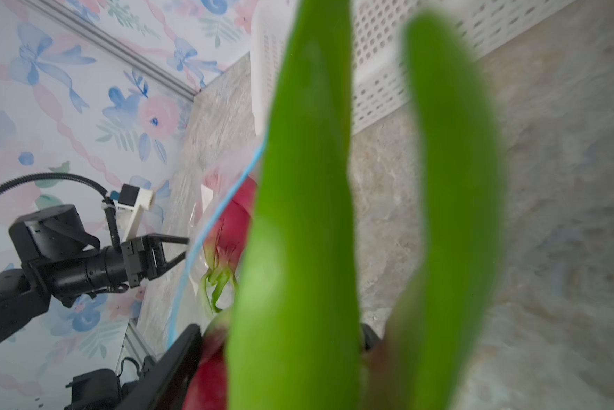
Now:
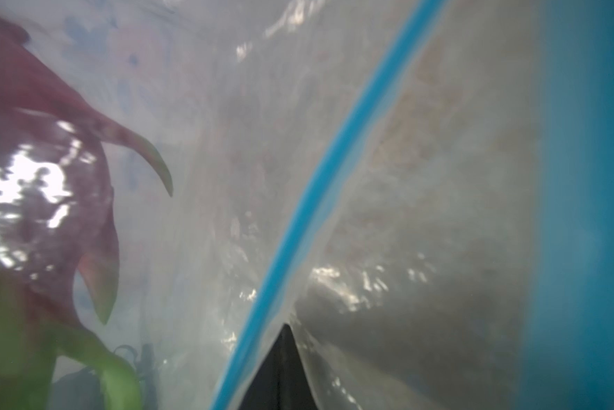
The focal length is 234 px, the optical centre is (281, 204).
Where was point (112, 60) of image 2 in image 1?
[138, 116]
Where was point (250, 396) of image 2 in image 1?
moved
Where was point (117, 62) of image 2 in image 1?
[142, 118]
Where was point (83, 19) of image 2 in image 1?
[122, 85]
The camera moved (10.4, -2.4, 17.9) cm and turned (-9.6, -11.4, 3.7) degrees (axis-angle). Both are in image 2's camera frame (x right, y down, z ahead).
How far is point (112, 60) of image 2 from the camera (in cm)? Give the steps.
Same point in image 1: (138, 116)
Lens distortion: small, but non-square pixels can throw off triangulation
Estimated depth ≈ 58.5 cm
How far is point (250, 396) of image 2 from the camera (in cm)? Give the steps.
Same point in image 1: it moved, so can't triangulate
Estimated depth ≈ 6.1 cm
